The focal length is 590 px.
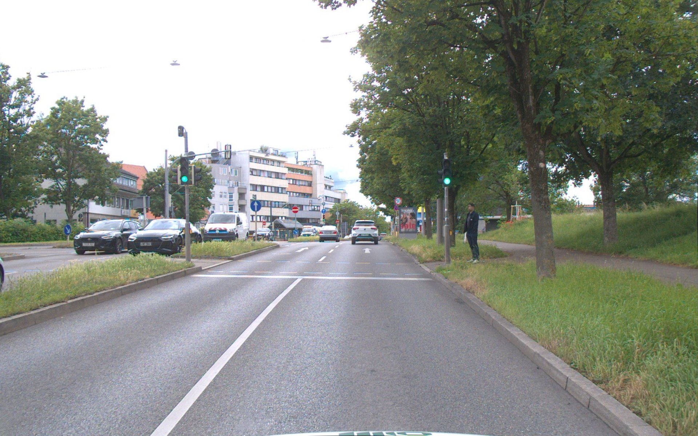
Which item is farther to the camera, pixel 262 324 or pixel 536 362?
pixel 262 324

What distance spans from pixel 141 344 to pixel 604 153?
18403mm

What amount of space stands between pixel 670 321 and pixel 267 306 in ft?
20.2

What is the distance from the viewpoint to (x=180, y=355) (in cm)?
645

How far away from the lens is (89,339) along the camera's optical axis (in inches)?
287

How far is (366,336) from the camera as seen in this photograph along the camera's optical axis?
7.55 metres

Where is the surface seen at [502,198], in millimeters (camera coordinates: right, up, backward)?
(12401, 1235, -49255)

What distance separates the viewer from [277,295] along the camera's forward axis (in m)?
11.3

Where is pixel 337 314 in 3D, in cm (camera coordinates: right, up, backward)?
(-27, -150, -925)

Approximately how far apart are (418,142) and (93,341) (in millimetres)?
17582

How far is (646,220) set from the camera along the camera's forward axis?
886 inches

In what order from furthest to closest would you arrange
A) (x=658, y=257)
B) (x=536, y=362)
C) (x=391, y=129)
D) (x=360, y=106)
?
(x=360, y=106) → (x=391, y=129) → (x=658, y=257) → (x=536, y=362)

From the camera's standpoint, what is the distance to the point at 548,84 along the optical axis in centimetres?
1210

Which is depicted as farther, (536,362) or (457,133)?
(457,133)

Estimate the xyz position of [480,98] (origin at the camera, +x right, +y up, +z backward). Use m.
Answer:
(3.25, 2.86, -15.20)

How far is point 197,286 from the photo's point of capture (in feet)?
42.0

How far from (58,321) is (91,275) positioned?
3.77 meters

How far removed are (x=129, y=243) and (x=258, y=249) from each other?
6004mm

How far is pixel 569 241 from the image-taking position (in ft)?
80.4

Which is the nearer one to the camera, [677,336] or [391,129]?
[677,336]

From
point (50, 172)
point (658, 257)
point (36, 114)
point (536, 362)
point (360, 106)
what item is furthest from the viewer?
point (50, 172)

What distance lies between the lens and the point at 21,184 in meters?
49.0

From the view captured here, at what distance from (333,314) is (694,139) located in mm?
13661
